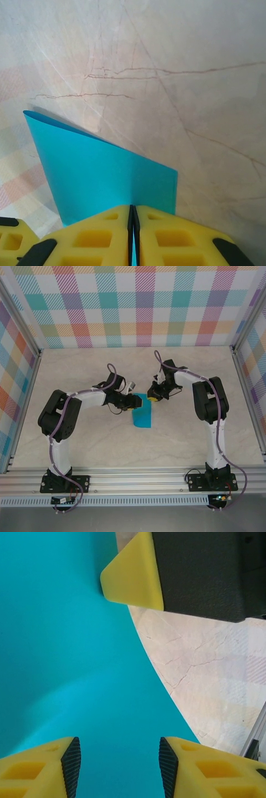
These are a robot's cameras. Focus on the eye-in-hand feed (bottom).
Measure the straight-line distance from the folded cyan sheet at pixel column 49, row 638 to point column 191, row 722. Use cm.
18.2 cm
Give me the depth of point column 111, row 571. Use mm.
108 mm
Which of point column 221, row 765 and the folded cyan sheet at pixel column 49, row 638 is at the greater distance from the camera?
The folded cyan sheet at pixel column 49, row 638
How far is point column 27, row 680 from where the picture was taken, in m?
0.095 m
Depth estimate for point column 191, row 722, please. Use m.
0.233 m
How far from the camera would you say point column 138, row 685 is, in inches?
6.2 in
